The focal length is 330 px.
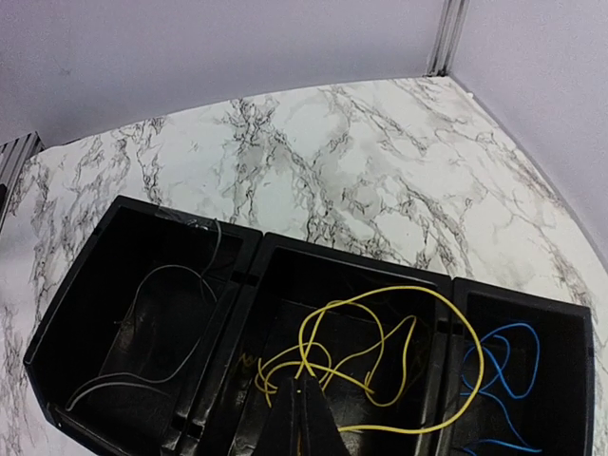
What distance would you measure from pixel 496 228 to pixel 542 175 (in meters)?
0.154

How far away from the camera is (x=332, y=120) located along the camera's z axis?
1.303ft

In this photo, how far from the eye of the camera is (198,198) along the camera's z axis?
1.063 feet

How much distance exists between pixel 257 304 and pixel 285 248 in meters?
0.037

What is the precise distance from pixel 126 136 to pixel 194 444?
0.387 metres

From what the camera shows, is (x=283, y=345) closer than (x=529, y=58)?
Yes

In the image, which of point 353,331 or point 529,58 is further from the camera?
point 529,58

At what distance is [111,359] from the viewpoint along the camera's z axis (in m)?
0.221

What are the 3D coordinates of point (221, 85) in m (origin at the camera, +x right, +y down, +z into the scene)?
(-0.115, -0.215, 0.467)

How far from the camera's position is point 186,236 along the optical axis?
0.220 m

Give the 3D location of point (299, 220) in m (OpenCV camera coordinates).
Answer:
(0.003, -0.004, 0.306)

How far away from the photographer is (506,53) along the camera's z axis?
1.236 feet

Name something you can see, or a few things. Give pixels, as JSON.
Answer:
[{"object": "yellow cable", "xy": [378, 291]}]

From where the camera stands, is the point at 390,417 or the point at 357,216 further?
the point at 357,216

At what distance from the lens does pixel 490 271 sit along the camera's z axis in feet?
0.893

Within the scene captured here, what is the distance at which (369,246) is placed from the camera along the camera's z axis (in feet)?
0.950

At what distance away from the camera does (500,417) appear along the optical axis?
7.58 inches

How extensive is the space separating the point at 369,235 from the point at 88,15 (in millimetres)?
449
